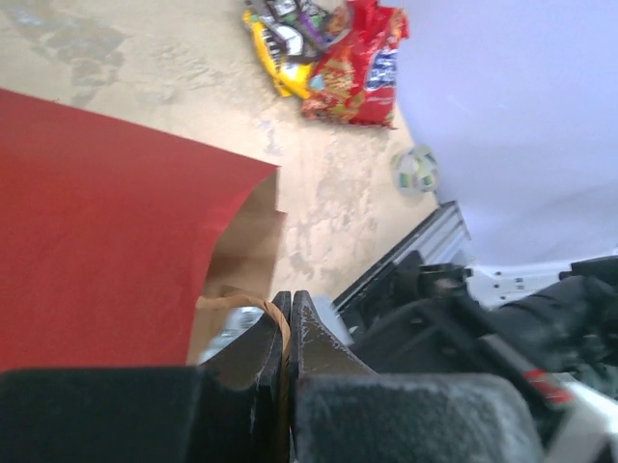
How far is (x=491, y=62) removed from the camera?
0.669 meters

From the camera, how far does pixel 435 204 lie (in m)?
0.816

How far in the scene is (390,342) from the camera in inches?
9.58

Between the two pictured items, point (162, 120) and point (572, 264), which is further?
point (162, 120)

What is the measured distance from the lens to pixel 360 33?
0.578 metres

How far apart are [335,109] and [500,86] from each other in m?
0.322

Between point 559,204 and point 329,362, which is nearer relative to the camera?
point 329,362

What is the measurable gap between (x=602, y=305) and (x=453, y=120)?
602mm

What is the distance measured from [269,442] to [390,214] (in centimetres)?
66.9

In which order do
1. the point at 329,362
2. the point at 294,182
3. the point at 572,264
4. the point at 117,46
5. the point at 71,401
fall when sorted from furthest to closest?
the point at 294,182 > the point at 117,46 > the point at 572,264 > the point at 329,362 > the point at 71,401

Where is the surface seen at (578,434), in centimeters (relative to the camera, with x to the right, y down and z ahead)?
(12.8, 9.6, 17.9)

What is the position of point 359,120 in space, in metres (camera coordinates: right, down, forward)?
(0.079, -0.198, 0.649)

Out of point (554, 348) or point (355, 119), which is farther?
point (355, 119)

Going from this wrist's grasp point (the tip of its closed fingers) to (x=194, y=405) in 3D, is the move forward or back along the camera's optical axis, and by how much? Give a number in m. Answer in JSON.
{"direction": "back", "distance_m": 0.115}

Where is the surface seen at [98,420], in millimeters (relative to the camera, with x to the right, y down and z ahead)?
(-17, 15, 30)

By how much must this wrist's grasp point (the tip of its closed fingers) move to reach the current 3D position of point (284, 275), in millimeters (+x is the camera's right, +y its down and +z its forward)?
(-34, 33, 387)

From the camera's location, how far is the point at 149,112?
1.452 ft

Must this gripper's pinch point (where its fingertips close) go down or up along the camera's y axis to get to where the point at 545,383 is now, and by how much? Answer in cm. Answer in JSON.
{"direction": "down", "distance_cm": 5.0}

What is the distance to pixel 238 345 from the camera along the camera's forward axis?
3.53 inches

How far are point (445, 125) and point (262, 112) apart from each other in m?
0.425

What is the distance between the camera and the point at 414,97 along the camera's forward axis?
79.8 centimetres

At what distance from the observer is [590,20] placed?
55.7cm

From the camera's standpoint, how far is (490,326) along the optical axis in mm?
222

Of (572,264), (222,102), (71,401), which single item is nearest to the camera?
(71,401)

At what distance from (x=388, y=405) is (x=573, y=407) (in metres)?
0.204

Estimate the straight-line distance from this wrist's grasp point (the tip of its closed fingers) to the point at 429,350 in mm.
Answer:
127

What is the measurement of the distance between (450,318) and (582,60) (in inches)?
22.80
